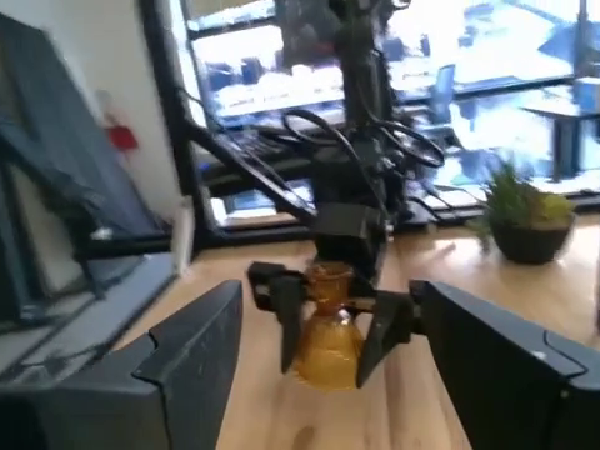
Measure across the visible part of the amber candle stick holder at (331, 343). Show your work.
Actual span ≈ 10.3 cm
Edges: (323, 389), (339, 263)
Apparent span = sqrt((339 - 323)^2 + (389 - 263)^2) = 127 px
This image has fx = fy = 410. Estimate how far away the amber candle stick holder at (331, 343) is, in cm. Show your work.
Depth = focal length * actual span / apparent span = 410 * 10.3 / 127 = 33.3 cm
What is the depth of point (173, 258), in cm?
70.9
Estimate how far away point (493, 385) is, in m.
0.075
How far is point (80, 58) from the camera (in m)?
2.993
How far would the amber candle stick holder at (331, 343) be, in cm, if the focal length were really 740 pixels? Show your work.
Depth = focal length * actual span / apparent span = 740 * 10.3 / 127 = 60.0 cm
